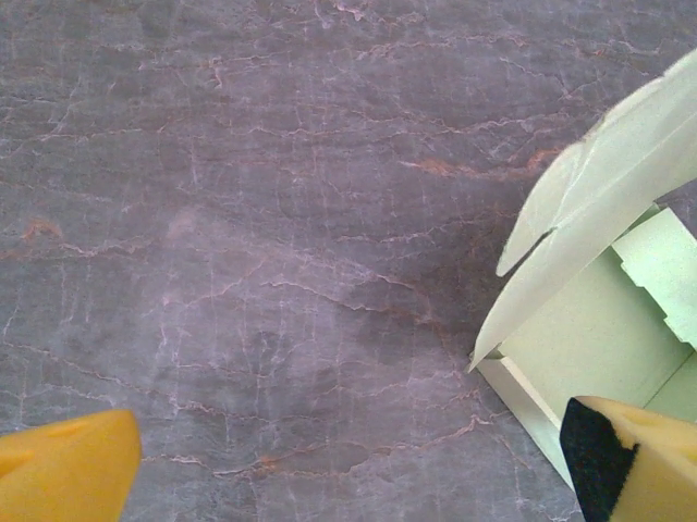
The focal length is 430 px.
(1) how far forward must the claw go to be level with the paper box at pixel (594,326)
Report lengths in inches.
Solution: 6.6 inches
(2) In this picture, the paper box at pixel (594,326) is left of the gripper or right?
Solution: right
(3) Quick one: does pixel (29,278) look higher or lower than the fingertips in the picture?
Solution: higher
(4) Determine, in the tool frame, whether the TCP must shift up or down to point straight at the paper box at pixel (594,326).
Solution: down
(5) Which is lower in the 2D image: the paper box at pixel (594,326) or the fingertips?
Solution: the fingertips
